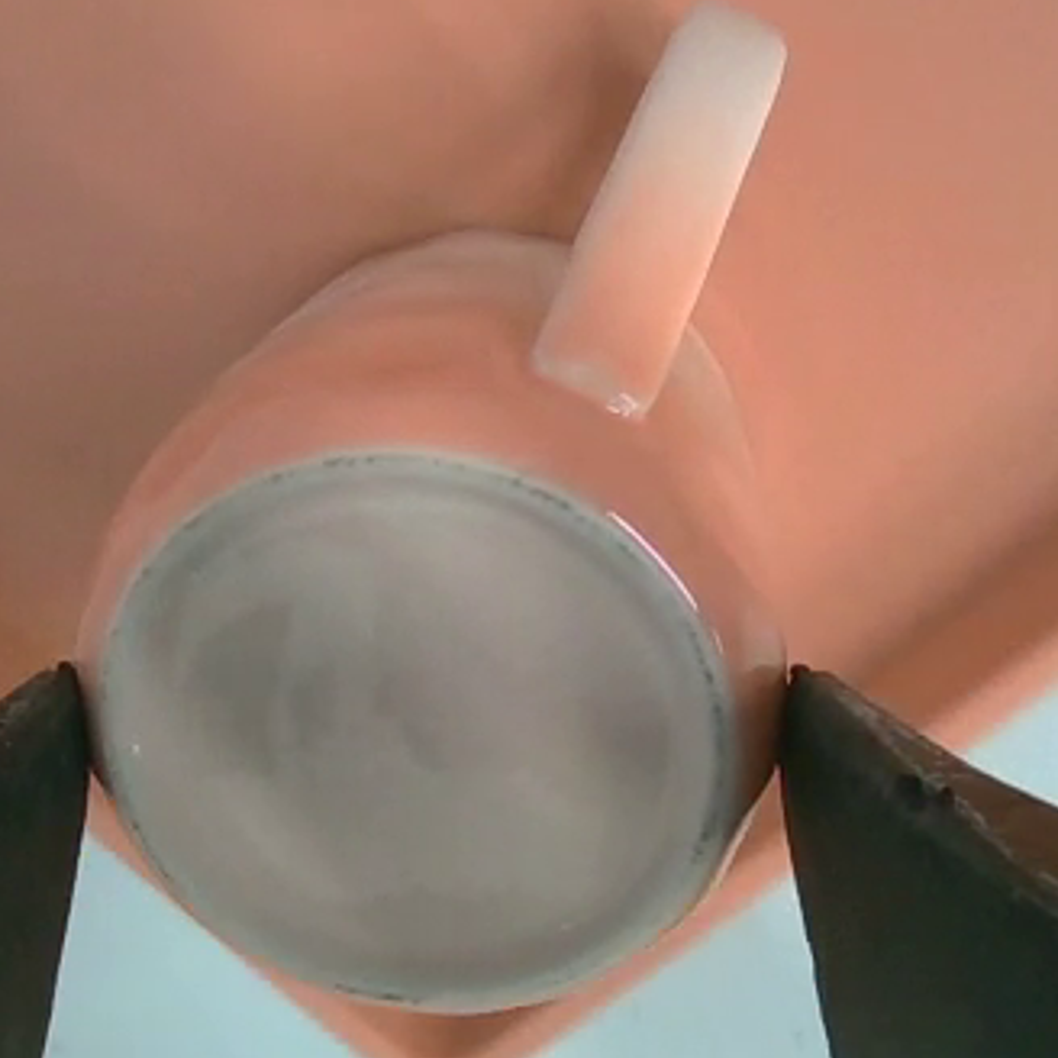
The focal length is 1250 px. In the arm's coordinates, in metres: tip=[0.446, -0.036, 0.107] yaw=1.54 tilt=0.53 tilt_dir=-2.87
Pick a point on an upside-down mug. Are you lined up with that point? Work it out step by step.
Upside-down mug: at (437, 656)
Going straight down, the gripper lands at: (437, 694)
Offset right in the image ≈ 0.004 m
Offset up in the image ≈ 0.015 m
Image right, in the arm's axes = (cos(yaw), sin(yaw)) = (cos(1.54), sin(1.54)) = (0.031, 1.000)
Image up, in the arm's axes = (-sin(yaw), cos(yaw)) = (-1.000, 0.031)
Move = offset right × image right + offset up × image up = 0.004 × (0.031, 1.000) + 0.015 × (-1.000, 0.031) = (-0.015, 0.004) m
Goal = tip + move = (0.446, -0.036) + (-0.015, 0.004) = (0.431, -0.032) m
Length of the move = √((-0.015)² + 0.004²) = 0.016 m
Lined up (within 0.02 m)? 0.016 < 0.02, so yes
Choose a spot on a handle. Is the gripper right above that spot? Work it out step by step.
Handle: at (662, 204)
Going straight down, the gripper lands at: (437, 694)
Offset right in the image ≈ 0.023 m
Offset up in the image ≈ 0.056 m
Image right, in the arm's axes = (cos(yaw), sin(yaw)) = (cos(1.54), sin(1.54)) = (0.031, 1.000)
Image up, in the arm's axes = (-sin(yaw), cos(yaw)) = (-1.000, 0.031)
Move = offset right × image right + offset up × image up = 0.023 × (0.031, 1.000) + 0.056 × (-1.000, 0.031) = (-0.055, 0.025) m
Goal = tip + move = (0.446, -0.036) + (-0.055, 0.025) = (0.391, -0.011) m
Length of the move = √((-0.055)² + 0.025²) = 0.060 m
Lined up (within 0.02 m)? 0.060 ≥ 0.02, so no
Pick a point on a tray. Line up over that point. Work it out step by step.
Tray: at (227, 91)
Going straight down, the gripper lands at: (437, 694)
Offset right in the image ≈ -0.048 m
Offset up in the image ≈ 0.066 m
Image right, in the arm's axes = (cos(yaw), sin(yaw)) = (cos(1.54), sin(1.54)) = (0.031, 1.000)
Image up, in the arm's axes = (-sin(yaw), cos(yaw)) = (-1.000, 0.031)
Move = offset right × image right + offset up × image up = -0.048 × (0.031, 1.000) + 0.066 × (-1.000, 0.031) = (-0.067, -0.046) m
Goal = tip + move = (0.446, -0.036) + (-0.067, -0.046) = (0.379, -0.082) m
Length of the move = √((-0.067)² + (-0.046)²) = 0.081 m
Lined up to begin with (within 0.02 m)? 0.081 ≥ 0.02, so no
